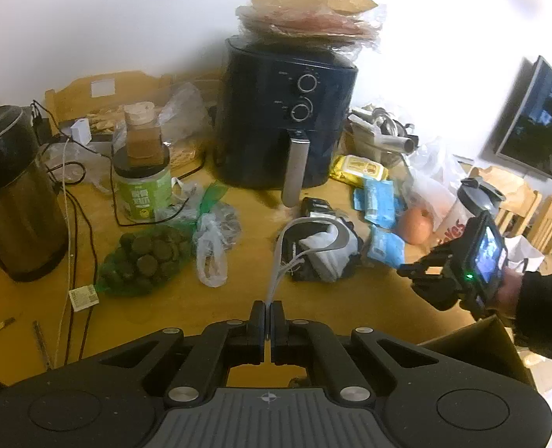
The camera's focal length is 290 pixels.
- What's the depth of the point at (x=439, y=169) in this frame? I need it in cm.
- Close to 59.2 centimetres.
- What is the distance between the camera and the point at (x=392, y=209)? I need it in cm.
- 56.2 centimetres or so.
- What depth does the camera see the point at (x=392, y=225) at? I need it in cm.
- The depth is 55.6 centimetres.
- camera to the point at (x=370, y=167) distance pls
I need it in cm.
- Roughly 63.6 centimetres.
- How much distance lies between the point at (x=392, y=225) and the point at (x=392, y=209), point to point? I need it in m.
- I'd say 0.034 metres.
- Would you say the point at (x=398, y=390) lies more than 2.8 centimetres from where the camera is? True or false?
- True
